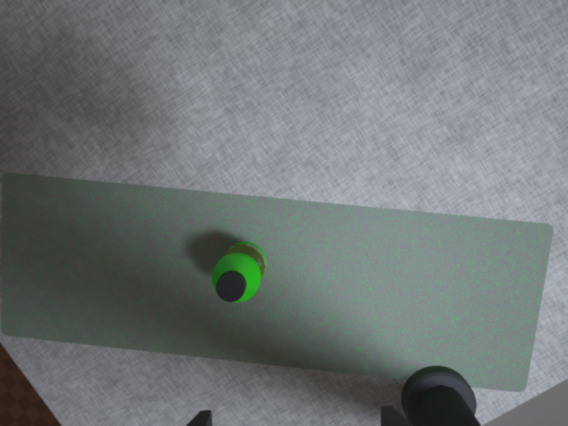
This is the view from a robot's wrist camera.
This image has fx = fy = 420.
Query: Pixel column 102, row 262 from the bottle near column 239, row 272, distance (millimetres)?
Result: 217 mm
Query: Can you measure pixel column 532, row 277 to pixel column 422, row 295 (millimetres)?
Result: 135 mm
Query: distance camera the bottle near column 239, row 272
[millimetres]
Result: 443 mm
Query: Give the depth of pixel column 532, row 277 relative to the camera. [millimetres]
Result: 524 mm
